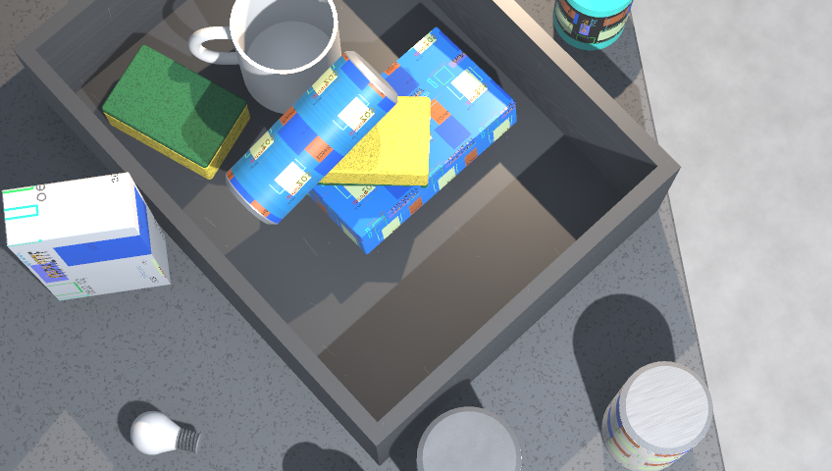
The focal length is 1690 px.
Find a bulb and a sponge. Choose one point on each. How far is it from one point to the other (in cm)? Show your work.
Bulb: pixel (162, 435), depth ≈ 127.3 cm
Sponge: pixel (177, 112), depth ≈ 132.3 cm
Offset across the image ≈ 24.6 cm
Depth offset = 132.3 − 127.3 = 5.0 cm
Straight-line distance = √(offset across the image² + depth offset²) = √(24.6² + 5.0²) = 25.1 cm
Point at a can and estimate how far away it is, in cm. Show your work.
Position in the image: (311, 138)
Edges: (244, 205), (376, 72)
Size in the image = √((376 − 244)² + (205 − 72)²) = 187 px
Actual size ≈ 13.6 cm
Distance from the camera = focal length × actual size ÷ size in the image = 1690 × 13.6 ÷ 187 = 122.9 cm
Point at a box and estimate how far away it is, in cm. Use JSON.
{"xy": [86, 235], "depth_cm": 116.2}
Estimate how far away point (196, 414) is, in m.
1.307
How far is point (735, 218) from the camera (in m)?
2.203
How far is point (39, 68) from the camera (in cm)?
124.9
